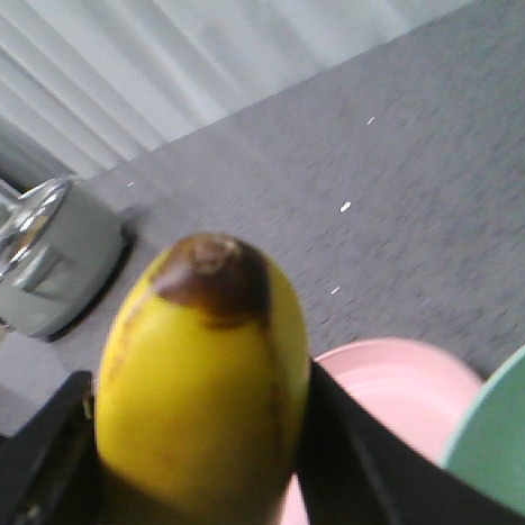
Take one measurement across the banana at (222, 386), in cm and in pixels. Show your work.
True span: about 3.6 cm
Edges: (96, 386), (308, 386)
Span in the image = 308 - 96 = 212 px
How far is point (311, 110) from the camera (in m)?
0.718
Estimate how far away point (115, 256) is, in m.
0.870
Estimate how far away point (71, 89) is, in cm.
109.9
